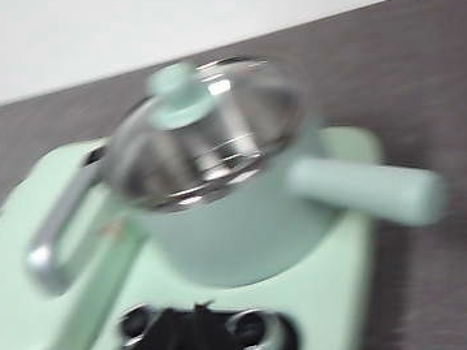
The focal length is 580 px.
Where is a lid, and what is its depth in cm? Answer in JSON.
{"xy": [212, 122], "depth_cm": 40.7}
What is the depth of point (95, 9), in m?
0.875
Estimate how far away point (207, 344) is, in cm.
10.3
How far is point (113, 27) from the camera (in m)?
0.888
